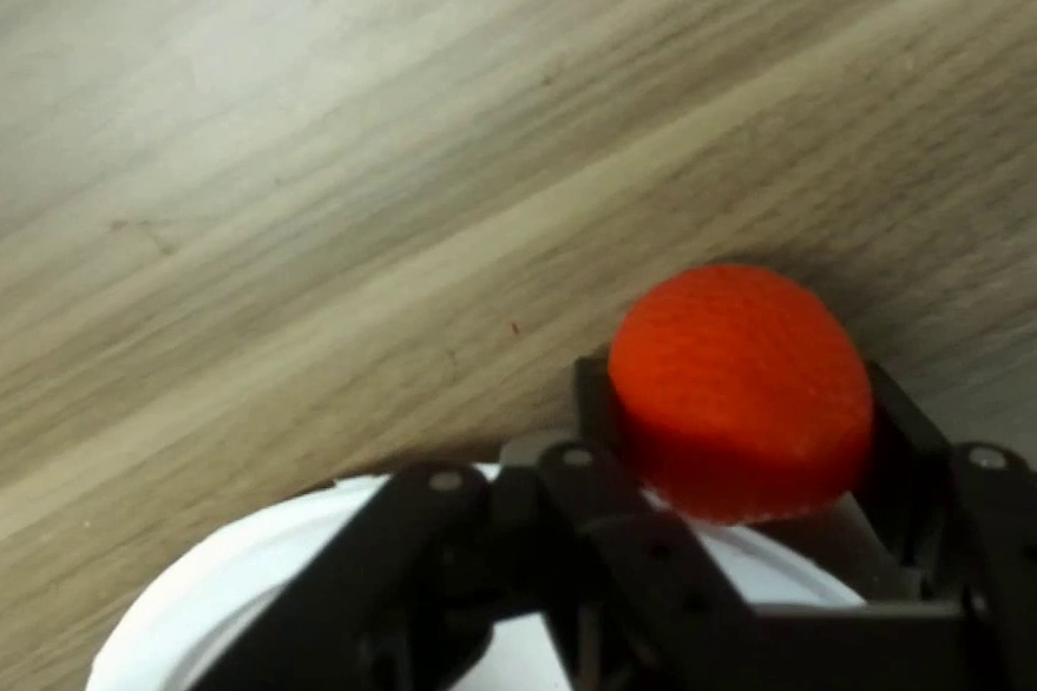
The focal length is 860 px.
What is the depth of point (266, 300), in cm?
18.1
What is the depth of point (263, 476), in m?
0.194
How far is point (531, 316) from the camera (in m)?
0.176
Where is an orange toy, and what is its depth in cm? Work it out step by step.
Pixel: (739, 375)
Edge pixels: (719, 265), (764, 518)
Span in the image = √((764 - 719)² + (518 - 265)²) = 257 px
Physical span ≈ 4.4 cm
Depth = focal length · physical span / span in the image = 860 · 4.4 / 257 = 14.7 cm
